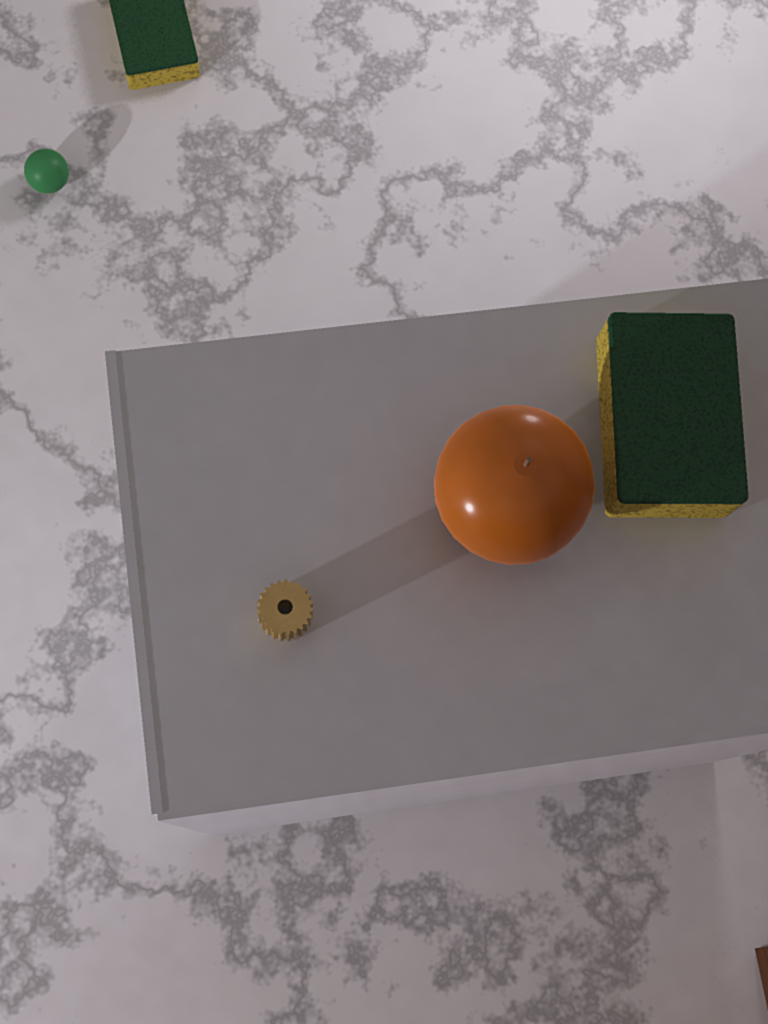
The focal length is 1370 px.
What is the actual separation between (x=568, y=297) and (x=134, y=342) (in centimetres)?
39.8

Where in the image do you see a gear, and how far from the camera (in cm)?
[285,599], 70.2 cm

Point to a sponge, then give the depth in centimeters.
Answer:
(671, 415), 72.4 centimeters

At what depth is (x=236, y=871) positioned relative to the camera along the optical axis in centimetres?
112.3

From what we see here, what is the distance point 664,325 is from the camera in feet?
2.416

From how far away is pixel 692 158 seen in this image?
51.50 inches

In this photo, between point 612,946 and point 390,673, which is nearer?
point 390,673

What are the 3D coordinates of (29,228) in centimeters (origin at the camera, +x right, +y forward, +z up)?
(-32.3, 125.0, 25.8)

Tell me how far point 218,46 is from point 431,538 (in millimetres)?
753

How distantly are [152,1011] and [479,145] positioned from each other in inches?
32.27

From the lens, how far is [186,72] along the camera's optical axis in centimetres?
128.2

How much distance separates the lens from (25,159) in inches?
49.85

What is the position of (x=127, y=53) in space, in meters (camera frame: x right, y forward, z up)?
(-0.236, 1.264, 0.422)

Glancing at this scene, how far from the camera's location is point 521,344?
2.520 feet

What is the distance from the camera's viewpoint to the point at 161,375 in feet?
2.463

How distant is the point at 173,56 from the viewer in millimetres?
1266

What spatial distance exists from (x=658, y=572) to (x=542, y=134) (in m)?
0.687

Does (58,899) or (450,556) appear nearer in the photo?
(450,556)

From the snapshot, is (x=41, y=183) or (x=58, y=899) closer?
(x=58, y=899)
